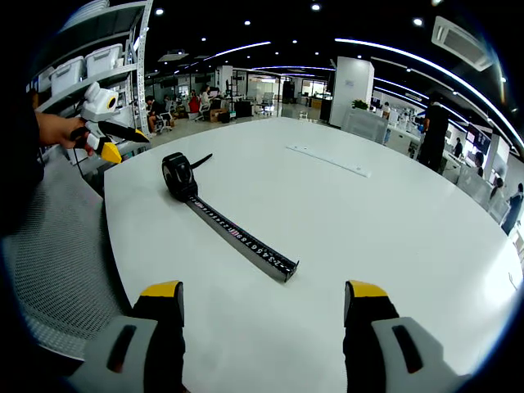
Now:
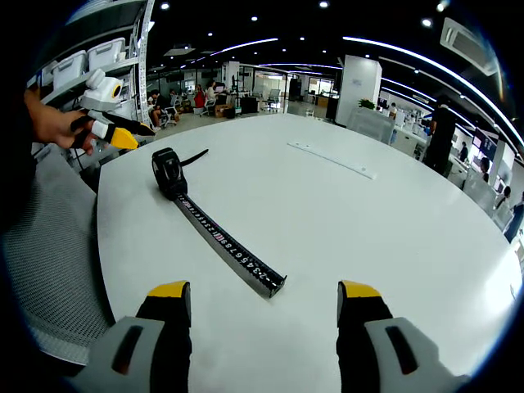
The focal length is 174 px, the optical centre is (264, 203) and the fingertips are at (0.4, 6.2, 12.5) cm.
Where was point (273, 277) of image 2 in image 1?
[286, 264]
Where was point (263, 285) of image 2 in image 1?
[279, 271]
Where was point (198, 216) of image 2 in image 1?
[212, 215]
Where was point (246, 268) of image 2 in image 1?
[262, 257]
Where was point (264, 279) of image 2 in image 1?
[279, 266]
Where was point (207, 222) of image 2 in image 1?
[221, 220]
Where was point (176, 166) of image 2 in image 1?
[188, 170]
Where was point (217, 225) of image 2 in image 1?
[231, 222]
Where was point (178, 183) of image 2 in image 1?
[189, 186]
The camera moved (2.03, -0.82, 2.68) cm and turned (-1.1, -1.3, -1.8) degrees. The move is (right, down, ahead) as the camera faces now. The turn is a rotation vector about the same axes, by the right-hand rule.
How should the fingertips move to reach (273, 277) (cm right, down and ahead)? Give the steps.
Same point in image 1: (286, 264)
Lens distortion: small
Without the rotation = (286, 264) rotated by (1.1, 1.3, 1.8) degrees = (288, 261)
Disparity in y = 261 - 277 = -16 px
Pixels from centre = 261 - 203 = 58 px
Depth = (focal length * move down - pixels from centre * move ahead) / disparity = (174 * (-0.82) - 58 * 2.68) / (-16) = (-142.68 - 155.44) / (-16) = -298.12 / (-16) = 18.6 cm
Right of the camera: about 1.0 cm
Down from the camera: about 8.4 cm
From the fingertips = (right, down, depth) - fingertips = (1.0, 8.4, 18.6) - (0.4, 6.2, 12.5) = (0.6, 2.2, 6.1) cm
Between the fingers? no
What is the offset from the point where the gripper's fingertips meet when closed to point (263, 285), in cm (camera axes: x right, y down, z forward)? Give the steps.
Same point in image 1: (279, 271)
Lens distortion: small
Without the rotation = (279, 271) rotated by (1.1, 1.3, 1.8) degrees = (281, 268)
Disparity in x = 281 - 263 = 18 px
Pixels from centre = 281 - 264 = 17 px
Depth = (focal length * move right - pixels from centre * move ahead) / disparity = (174 * 2.03 - 17 * 2.68) / 18 = (353.22 - 45.56) / 18 = 307.66 / 18 = 17.1 cm
Right of the camera: about -0.1 cm
Down from the camera: about 8.7 cm
From the fingertips = (right, down, depth) - fingertips = (-0.1, 8.7, 17.1) - (0.4, 6.2, 12.5) = (-0.5, 2.5, 4.6) cm
Between the fingers? no
